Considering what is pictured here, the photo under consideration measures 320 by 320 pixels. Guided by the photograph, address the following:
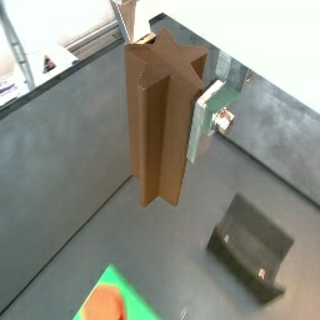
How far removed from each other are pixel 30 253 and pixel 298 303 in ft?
1.611

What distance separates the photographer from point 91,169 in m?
0.423

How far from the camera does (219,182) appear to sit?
47.0 cm

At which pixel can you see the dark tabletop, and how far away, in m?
(165,250), 0.393 m

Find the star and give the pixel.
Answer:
(160,119)

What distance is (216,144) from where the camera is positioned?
1.731ft

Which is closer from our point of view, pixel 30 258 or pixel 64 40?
pixel 30 258

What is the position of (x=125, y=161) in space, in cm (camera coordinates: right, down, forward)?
(-7.3, 0.1, 46.7)

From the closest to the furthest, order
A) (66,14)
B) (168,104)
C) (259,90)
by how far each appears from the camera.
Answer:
(168,104) → (259,90) → (66,14)

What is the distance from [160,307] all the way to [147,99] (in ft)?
1.067

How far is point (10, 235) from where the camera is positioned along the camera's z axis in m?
0.344

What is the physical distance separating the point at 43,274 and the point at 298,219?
1.750ft

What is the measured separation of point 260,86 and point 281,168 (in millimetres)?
159

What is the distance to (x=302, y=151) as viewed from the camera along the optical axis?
0.444 metres

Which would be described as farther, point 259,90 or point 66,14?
point 66,14

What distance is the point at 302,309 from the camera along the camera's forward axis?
13.46 inches

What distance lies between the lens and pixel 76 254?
0.390m

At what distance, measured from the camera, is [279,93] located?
467mm

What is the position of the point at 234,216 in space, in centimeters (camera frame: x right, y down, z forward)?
(16.7, 8.9, 41.6)
